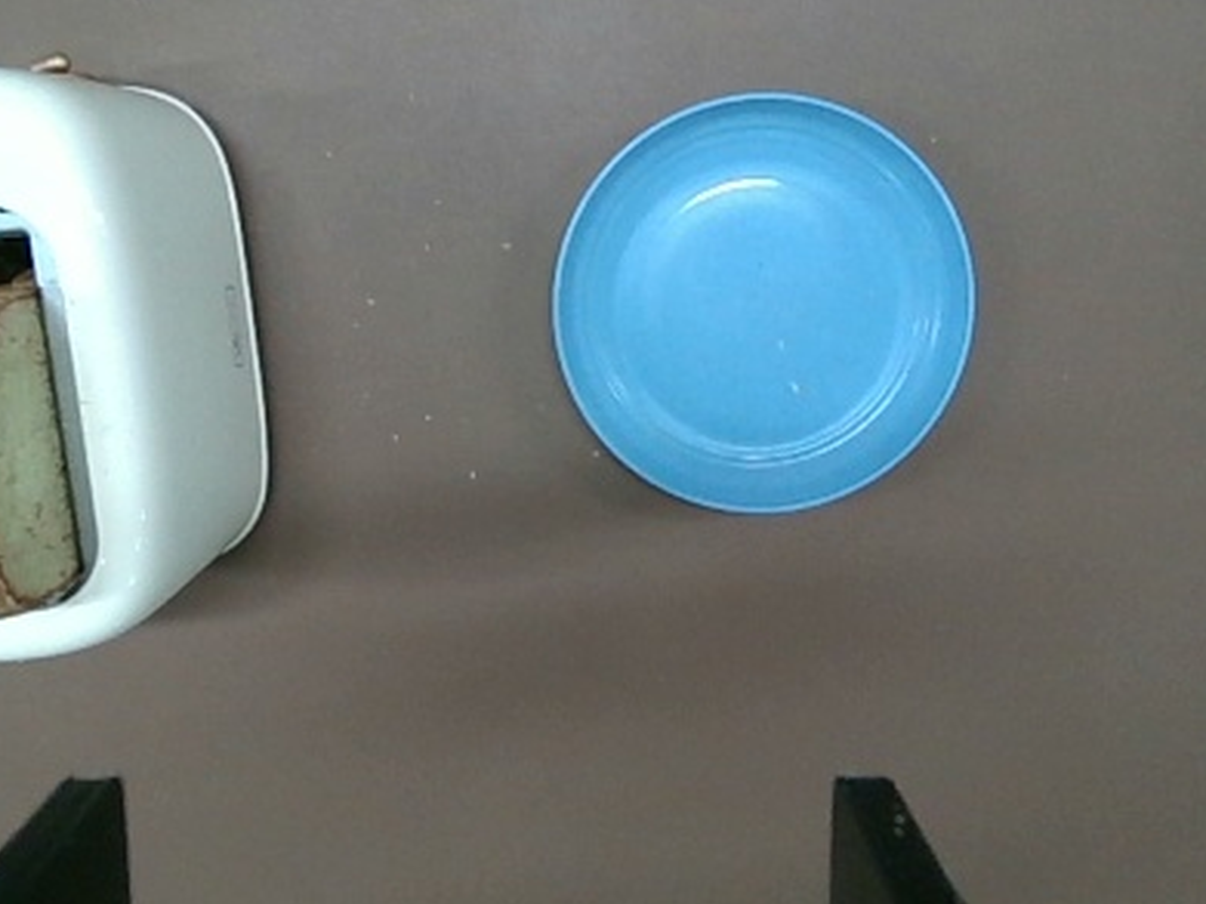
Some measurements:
is the blue plate seen at [766, 273] thinner than 10 cm across
Reply YES or NO.
NO
